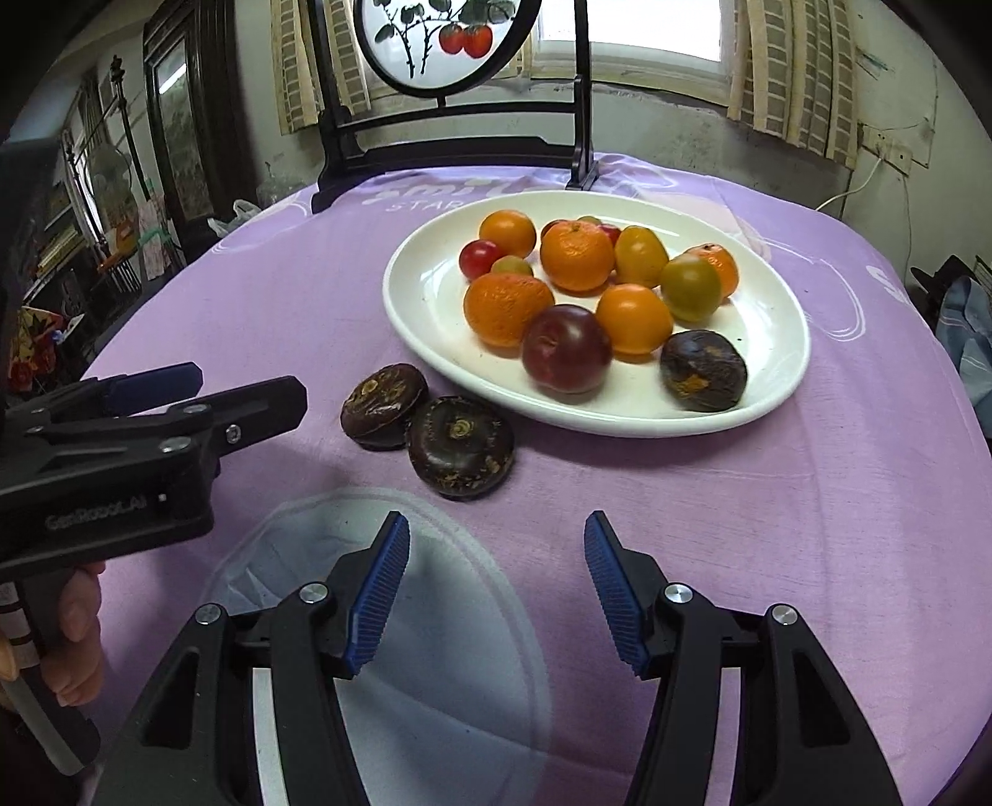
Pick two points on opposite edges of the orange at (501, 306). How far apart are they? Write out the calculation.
Actual size ~ 3.7 cm
Edge pixels: (477, 334), (527, 276)
Size in the image = sqrt((527 - 477)**2 + (334 - 276)**2) = 77 px
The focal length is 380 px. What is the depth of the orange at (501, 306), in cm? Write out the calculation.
Distance = focal length * actual size / size in the image = 380 * 3.7 / 77 = 18.3 cm
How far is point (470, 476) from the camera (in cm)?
13.6
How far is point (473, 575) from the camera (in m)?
0.13
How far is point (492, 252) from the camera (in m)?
0.22
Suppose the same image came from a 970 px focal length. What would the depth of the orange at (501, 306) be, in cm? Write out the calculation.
Distance = focal length * actual size / size in the image = 970 * 3.7 / 77 = 46.6 cm
